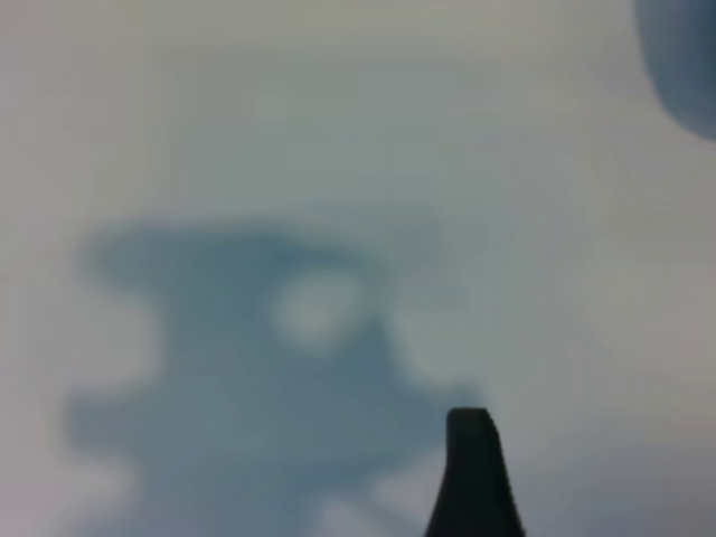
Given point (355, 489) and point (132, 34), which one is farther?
point (132, 34)

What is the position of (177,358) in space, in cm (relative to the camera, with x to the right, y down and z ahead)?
(-9.4, 5.3, 29.1)

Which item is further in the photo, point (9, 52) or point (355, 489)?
point (9, 52)

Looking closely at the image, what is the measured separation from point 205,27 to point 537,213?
8.95 inches

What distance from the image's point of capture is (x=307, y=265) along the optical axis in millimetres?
308

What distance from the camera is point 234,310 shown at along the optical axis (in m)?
0.30

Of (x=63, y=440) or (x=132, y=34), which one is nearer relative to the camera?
(x=63, y=440)

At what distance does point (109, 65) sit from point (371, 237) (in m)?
0.19

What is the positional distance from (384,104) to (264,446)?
0.20m

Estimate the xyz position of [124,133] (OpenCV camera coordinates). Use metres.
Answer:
(-0.137, -0.068, 0.331)

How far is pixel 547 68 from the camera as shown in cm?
35.1

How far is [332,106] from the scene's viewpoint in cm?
34.0

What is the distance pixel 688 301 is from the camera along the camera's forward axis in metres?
0.31

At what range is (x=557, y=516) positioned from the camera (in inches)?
10.72

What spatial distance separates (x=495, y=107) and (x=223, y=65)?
6.43 inches

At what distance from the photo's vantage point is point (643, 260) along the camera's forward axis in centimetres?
31.4

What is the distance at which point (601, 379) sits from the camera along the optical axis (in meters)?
0.29

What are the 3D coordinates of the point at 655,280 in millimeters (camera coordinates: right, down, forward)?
(155, 14, 311)

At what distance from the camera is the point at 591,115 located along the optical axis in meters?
0.34

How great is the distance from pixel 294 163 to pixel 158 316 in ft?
0.36

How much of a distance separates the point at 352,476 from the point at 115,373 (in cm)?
12.7
